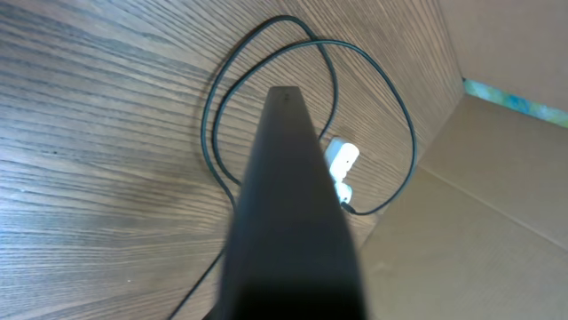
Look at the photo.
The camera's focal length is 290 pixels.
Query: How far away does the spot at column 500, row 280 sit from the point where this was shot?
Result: Approximately 600 millimetres.
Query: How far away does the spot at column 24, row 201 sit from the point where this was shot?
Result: Approximately 224 millimetres.
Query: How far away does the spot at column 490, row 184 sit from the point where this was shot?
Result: Approximately 645 millimetres.
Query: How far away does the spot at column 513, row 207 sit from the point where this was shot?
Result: Approximately 612 millimetres.
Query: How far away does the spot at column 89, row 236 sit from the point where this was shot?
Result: Approximately 273 millimetres.
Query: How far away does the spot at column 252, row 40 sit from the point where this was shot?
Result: Approximately 280 millimetres.
